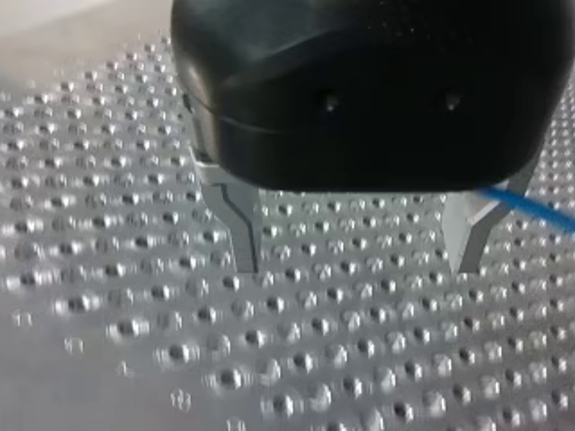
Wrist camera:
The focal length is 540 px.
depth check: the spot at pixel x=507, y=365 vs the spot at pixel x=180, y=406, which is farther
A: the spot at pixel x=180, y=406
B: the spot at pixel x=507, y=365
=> B: the spot at pixel x=507, y=365
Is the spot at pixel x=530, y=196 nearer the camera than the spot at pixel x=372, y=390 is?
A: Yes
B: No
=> B: No
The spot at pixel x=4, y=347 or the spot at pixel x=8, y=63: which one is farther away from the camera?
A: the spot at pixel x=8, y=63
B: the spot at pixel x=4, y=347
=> A: the spot at pixel x=8, y=63
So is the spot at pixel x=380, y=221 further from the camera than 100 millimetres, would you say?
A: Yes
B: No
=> A: Yes
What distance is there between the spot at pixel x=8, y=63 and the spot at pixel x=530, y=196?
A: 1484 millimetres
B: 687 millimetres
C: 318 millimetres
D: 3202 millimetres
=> C: 318 millimetres
